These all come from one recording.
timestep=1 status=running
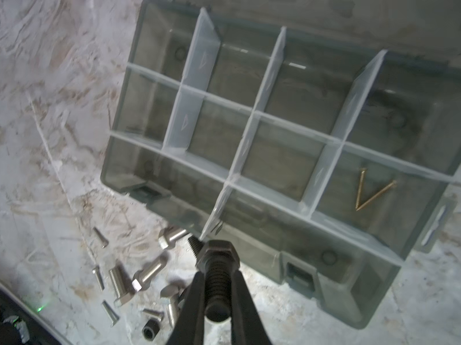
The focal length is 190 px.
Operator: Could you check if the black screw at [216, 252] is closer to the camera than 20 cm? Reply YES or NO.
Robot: YES
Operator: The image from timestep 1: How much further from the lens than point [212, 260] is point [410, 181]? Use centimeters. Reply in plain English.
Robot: Roughly 7.9 cm farther from the camera.
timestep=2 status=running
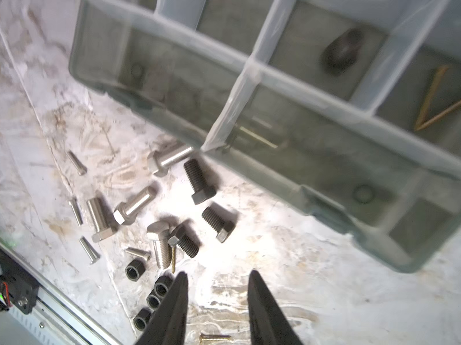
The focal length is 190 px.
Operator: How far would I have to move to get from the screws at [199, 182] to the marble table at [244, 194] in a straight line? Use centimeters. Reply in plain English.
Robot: My estimate is 4.7 cm.
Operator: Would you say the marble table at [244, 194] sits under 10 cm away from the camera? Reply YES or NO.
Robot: NO
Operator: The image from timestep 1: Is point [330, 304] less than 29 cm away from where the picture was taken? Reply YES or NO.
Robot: YES
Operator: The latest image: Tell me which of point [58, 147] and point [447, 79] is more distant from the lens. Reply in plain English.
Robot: Point [58, 147] is further.
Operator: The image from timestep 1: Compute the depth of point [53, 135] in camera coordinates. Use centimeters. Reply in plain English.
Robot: It's about 30.0 cm away.
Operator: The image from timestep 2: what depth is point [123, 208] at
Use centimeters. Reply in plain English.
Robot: Around 21.4 cm.
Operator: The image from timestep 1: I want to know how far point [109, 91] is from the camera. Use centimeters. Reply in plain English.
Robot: It's 26.7 cm away.
